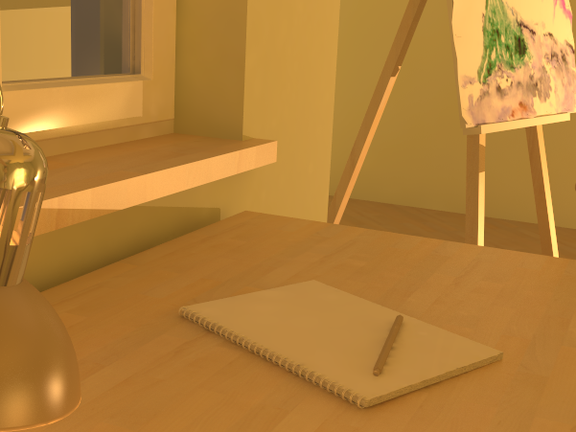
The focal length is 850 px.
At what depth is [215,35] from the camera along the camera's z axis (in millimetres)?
1546

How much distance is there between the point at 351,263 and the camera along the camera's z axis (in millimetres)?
1234

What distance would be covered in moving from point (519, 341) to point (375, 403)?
258 mm

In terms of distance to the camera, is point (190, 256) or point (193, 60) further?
point (193, 60)

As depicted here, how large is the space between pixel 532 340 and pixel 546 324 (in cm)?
7

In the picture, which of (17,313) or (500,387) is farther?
(500,387)

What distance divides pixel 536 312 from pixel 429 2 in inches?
158

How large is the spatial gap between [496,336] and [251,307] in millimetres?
285

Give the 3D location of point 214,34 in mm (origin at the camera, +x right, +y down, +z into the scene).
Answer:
(-134, -332, 1546)

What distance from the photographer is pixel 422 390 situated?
32.3 inches

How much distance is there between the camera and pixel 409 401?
0.79m

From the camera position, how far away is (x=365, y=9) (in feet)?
16.3

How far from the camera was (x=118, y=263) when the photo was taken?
1.18 m

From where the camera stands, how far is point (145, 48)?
1.48 meters

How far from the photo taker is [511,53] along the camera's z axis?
3123 mm

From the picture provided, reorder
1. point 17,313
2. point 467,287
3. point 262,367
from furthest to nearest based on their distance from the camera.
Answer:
point 467,287 → point 262,367 → point 17,313

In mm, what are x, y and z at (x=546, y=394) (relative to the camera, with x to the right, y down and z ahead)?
(251, 173, 824)

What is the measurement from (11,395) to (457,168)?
4.71 meters

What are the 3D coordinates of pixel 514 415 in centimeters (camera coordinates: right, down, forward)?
(21, 18, 78)

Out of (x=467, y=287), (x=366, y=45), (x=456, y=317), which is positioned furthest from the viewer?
(x=366, y=45)

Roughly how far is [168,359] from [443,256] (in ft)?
1.87

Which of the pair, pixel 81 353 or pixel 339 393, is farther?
pixel 81 353

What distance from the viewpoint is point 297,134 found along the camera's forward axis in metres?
1.80
